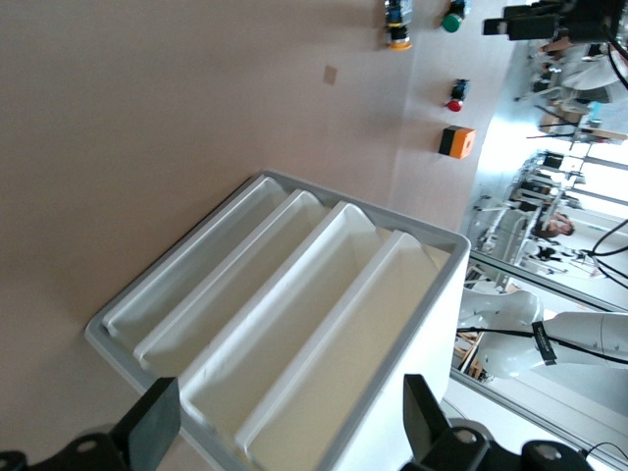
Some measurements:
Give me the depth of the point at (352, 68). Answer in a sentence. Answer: The point at (352, 68) appears at a camera distance of 590 mm.
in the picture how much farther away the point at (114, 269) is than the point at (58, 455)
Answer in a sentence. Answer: The depth gap between the point at (58, 455) and the farther point at (114, 269) is 289 mm.
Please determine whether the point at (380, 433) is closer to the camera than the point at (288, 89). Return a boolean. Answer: true
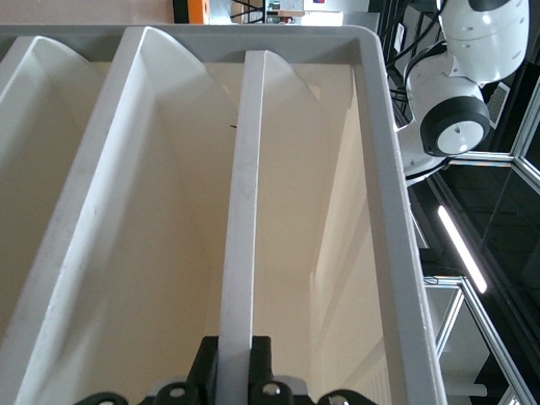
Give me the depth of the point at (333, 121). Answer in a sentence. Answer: The point at (333, 121) appears at a camera distance of 278 mm.
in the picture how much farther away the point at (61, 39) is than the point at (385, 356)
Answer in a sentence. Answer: The depth gap between the point at (385, 356) and the farther point at (61, 39) is 81 mm.
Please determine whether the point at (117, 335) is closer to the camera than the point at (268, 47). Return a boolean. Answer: true
